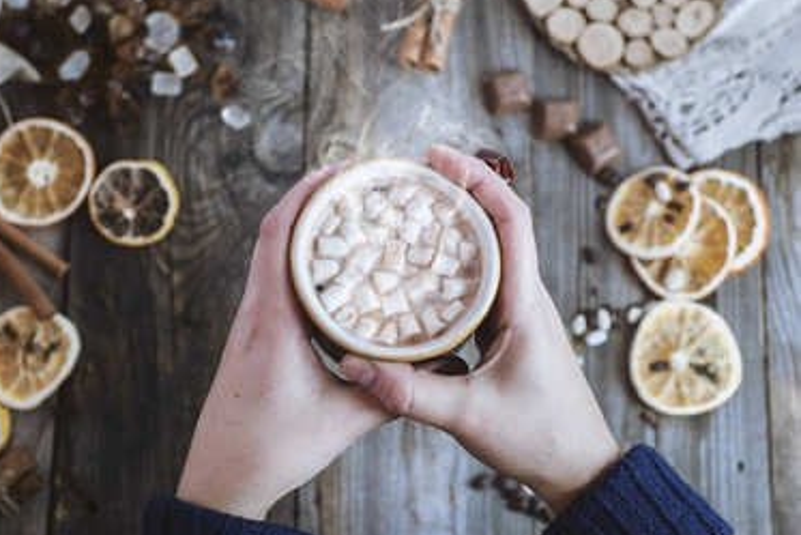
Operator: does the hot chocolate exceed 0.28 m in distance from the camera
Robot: yes
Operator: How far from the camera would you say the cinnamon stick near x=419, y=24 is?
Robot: roughly 0.775 m
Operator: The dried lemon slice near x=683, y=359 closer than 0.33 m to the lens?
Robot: no
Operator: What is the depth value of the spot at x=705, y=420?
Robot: roughly 0.771 m
